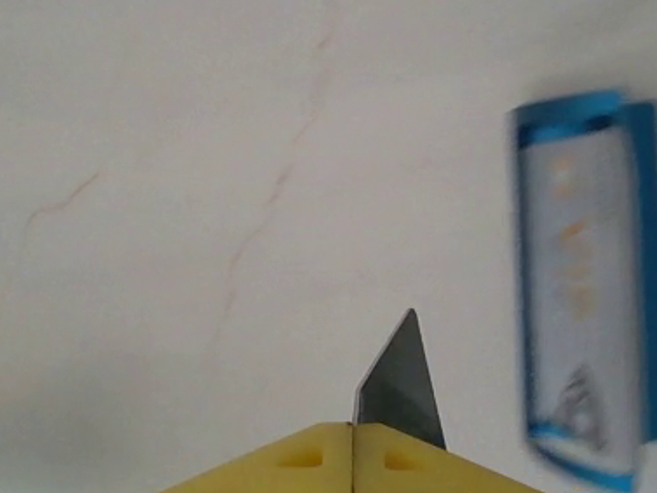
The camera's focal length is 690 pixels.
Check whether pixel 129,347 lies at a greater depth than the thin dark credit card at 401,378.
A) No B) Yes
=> B
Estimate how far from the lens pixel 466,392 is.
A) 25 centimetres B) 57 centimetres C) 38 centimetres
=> A
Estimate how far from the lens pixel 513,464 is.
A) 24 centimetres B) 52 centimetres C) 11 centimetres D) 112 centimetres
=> A
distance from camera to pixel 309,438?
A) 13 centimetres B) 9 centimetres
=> B
